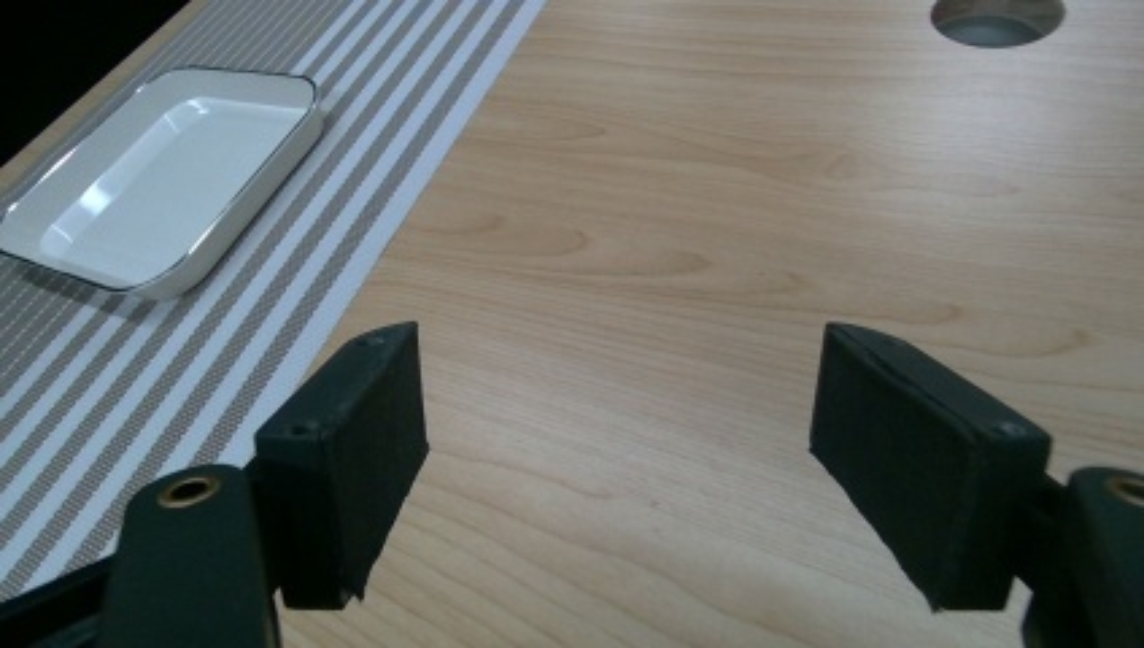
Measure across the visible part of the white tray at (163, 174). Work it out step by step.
Physical size: about 15.4 cm
Edges: (74, 275), (276, 73)
Size in pixels = sqrt((276 - 74)^2 + (275 - 73)^2) = 286 px
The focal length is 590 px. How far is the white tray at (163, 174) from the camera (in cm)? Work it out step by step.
Distance from the camera = focal length * physical size / size in pixels = 590 * 15.4 / 286 = 31.8 cm
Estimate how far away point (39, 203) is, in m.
0.328
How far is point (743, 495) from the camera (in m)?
0.175
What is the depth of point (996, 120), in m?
0.226
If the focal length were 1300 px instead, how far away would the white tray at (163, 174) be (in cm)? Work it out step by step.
Distance from the camera = focal length * physical size / size in pixels = 1300 * 15.4 / 286 = 70.0 cm
